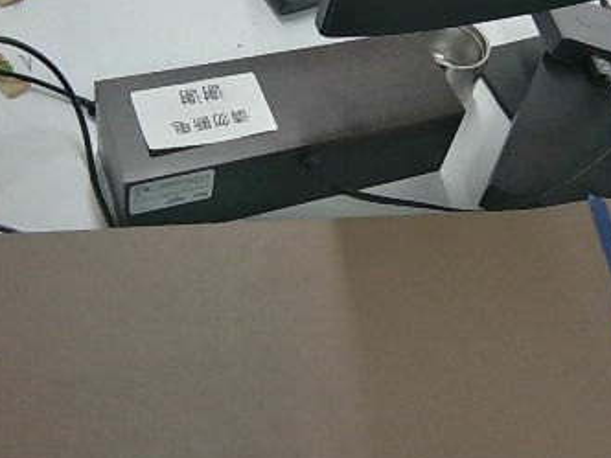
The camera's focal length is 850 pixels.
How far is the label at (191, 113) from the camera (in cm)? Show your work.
Physical span ≈ 8.0 cm
Opposite edges: (139, 123), (268, 101)
Span in the image = √((268 − 139)² + (123 − 101)²) = 131 px
Distance from the camera = focal length × physical span / span in the image = 850 × 8.0 / 131 = 51.9 cm
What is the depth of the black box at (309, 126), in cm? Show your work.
Physical span ≈ 23.1 cm
Opposite edges: (103, 160), (459, 103)
Span in the image = √((459 − 103)² + (160 − 103)²) = 361 px
Distance from the camera = focal length × physical span / span in the image = 850 × 23.1 / 361 = 54.4 cm
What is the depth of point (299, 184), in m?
0.554
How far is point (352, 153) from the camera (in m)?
0.551
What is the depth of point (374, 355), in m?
0.408
